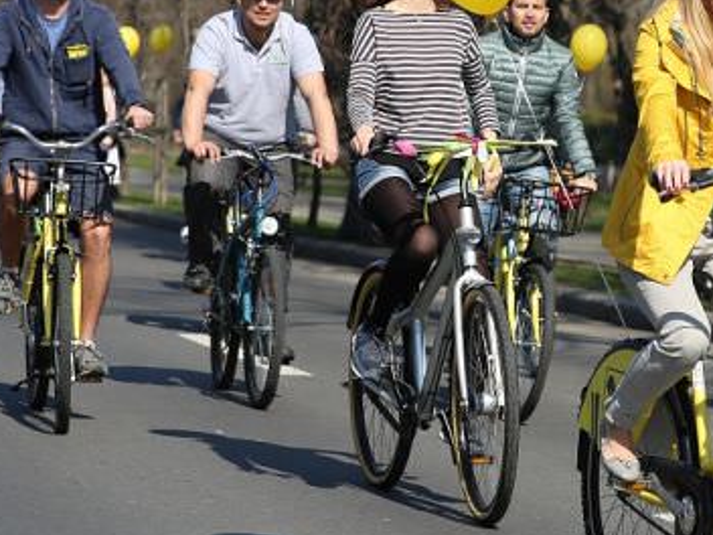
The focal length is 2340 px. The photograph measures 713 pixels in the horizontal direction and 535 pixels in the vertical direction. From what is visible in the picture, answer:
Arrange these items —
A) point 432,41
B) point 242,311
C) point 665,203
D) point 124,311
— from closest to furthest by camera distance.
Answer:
1. point 665,203
2. point 432,41
3. point 242,311
4. point 124,311

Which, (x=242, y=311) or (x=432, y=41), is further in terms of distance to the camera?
(x=242, y=311)

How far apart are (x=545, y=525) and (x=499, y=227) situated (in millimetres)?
2738

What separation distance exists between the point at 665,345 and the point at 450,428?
1.81m

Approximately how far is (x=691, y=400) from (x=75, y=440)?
3.83 metres

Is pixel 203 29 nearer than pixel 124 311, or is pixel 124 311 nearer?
pixel 203 29

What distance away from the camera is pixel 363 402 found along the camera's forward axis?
27.1 feet

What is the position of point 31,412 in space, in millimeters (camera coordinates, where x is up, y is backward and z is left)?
(-602, -9978, 1351)

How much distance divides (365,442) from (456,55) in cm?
156

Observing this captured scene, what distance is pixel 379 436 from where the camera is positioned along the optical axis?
8.18 meters

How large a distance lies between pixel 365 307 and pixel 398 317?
420mm

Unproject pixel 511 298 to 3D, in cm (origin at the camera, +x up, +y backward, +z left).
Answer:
(-15, -1091, -72)

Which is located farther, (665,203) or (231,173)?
(231,173)

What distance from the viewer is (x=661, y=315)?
5.78 meters

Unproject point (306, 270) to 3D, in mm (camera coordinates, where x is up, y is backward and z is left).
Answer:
(-25, -20227, 421)

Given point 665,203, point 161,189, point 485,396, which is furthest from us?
point 161,189

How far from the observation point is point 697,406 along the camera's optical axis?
5860mm

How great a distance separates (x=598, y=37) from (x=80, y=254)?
8.23m

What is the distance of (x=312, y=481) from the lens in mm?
8359

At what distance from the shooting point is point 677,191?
529cm

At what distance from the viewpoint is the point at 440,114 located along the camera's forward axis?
8650 millimetres

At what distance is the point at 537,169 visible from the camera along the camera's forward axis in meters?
11.7

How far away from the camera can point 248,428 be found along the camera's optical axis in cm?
973
